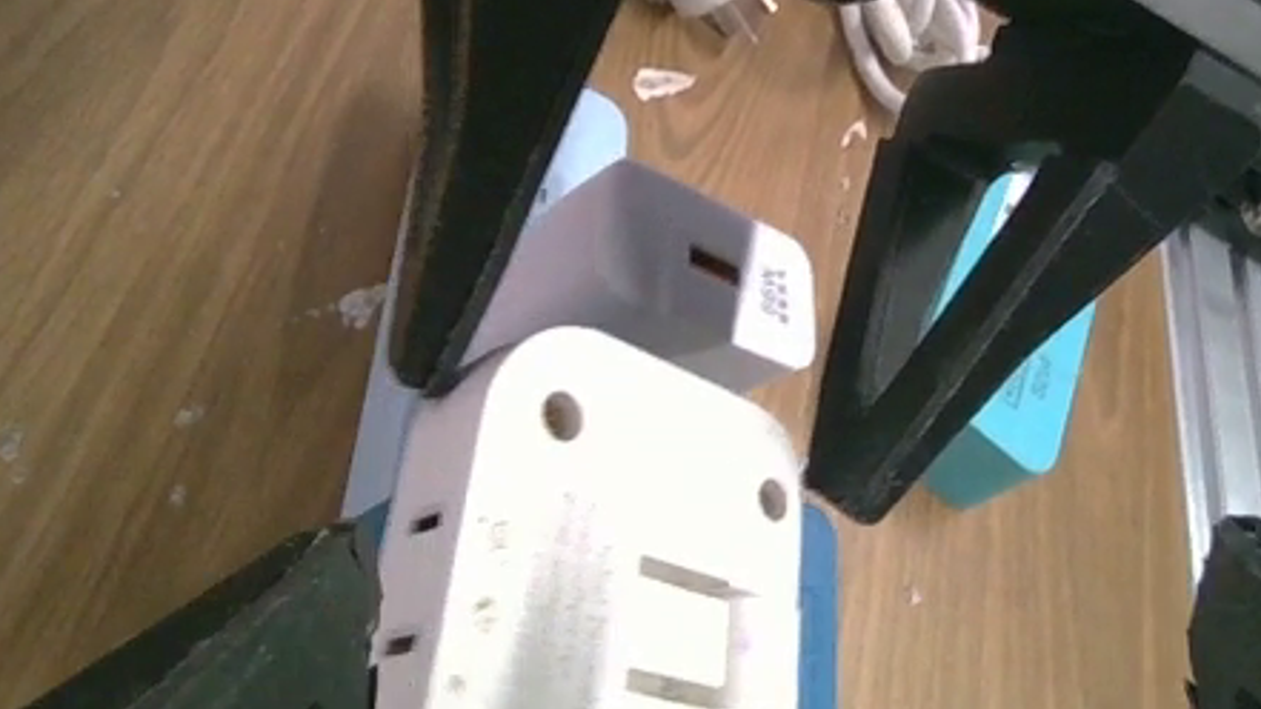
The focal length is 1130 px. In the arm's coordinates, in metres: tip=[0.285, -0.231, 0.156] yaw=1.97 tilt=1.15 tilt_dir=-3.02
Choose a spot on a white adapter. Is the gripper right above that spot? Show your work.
White adapter: pixel (587, 641)
Where the gripper would land: (587, 691)
Gap right in the image ≈ 0.000 m
Gap up in the image ≈ 0.005 m
Image right, in the arm's axes = (cos(yaw), sin(yaw)) = (cos(1.97), sin(1.97)) = (-0.389, 0.921)
Image up, in the arm's axes = (-sin(yaw), cos(yaw)) = (-0.921, -0.389)
Move = gap right × image right + gap up × image up = 0.000 × (-0.389, 0.921) + 0.005 × (-0.921, -0.389) = (-0.005, -0.002) m
New position = tip + move = (0.285, -0.231) + (-0.005, -0.002) = (0.280, -0.233) m
Distance to move = √((-0.005)² + (-0.002)²) = 0.005 m
Lined up (within 0.02 m)? 0.005 < 0.02, so yes
